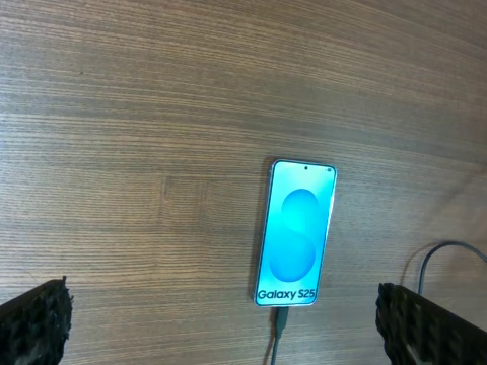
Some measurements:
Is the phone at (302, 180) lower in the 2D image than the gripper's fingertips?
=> No.
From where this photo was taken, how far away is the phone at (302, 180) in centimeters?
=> Approx. 31.9 centimeters.
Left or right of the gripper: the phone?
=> Right.
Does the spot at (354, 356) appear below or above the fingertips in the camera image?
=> Below.
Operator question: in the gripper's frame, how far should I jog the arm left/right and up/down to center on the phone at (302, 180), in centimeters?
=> 7.1 centimeters to the right and 6.6 centimeters down.
